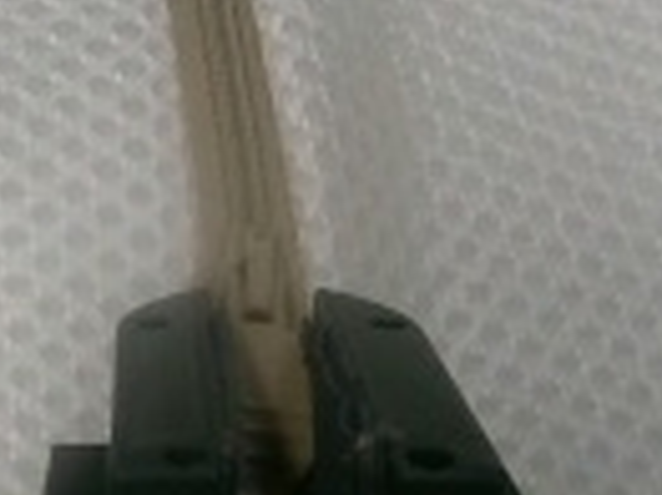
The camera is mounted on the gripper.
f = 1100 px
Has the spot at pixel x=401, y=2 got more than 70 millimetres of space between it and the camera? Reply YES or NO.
YES
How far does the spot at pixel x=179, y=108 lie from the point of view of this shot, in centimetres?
11.7 centimetres or so.
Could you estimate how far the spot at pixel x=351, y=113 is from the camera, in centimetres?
The camera is 12.3 centimetres from the spot at pixel x=351, y=113.
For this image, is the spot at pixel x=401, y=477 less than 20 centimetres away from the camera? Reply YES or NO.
YES
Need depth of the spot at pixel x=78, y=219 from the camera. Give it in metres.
Maybe 0.111 metres.
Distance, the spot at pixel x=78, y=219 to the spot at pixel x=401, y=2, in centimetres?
roughly 5.6 centimetres
